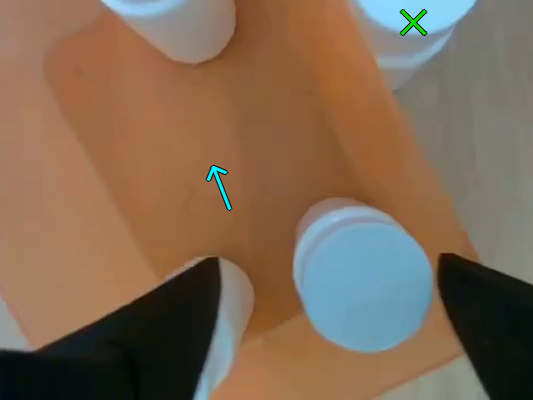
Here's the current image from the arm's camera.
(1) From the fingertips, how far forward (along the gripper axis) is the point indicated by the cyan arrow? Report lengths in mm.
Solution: roughly 64 mm
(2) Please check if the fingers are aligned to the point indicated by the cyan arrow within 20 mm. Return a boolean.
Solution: false
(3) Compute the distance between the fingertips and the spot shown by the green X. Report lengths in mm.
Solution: roughly 71 mm
